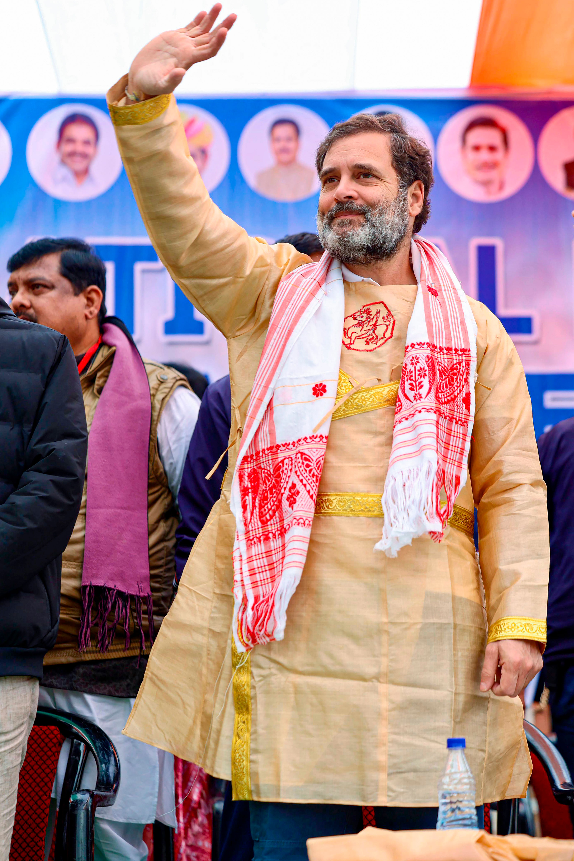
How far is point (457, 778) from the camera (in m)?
2.94
